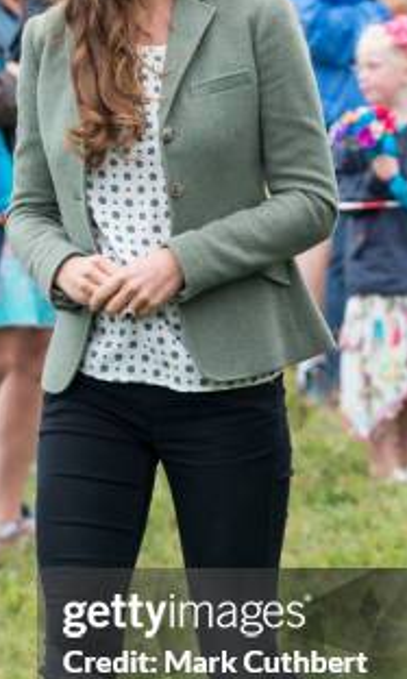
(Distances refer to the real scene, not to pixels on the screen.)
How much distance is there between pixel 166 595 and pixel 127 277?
149 cm

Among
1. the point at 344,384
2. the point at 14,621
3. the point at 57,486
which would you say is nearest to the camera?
the point at 57,486

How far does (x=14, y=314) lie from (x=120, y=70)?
390 inches

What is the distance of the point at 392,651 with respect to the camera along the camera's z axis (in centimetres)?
1623

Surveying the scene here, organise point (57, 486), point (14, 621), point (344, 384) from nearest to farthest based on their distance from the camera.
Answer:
1. point (57, 486)
2. point (14, 621)
3. point (344, 384)

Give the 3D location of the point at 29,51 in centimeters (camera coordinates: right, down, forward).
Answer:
(-37, -62, 1130)

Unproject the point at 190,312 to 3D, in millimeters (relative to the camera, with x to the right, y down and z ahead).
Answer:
(-27, -56, 10877)

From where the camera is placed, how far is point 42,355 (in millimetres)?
21108

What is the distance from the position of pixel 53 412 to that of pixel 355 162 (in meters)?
9.92

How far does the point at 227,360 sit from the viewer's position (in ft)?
35.6

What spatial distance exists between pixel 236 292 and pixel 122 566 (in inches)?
25.0

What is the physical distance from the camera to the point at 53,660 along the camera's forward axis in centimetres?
1078

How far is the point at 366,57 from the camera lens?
20.6 metres

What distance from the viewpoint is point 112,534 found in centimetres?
1081

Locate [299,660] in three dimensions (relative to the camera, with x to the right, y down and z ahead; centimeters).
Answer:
(22, 72, 1186)

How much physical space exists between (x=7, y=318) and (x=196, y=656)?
338 inches

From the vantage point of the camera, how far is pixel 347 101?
2274 cm

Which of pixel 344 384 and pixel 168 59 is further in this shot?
pixel 344 384

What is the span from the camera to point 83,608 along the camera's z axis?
10.7 metres

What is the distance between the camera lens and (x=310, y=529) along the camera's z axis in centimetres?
2010

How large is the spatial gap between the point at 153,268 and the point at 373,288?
10.8 meters

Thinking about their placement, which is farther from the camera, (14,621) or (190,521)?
(14,621)

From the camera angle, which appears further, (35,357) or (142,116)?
(35,357)
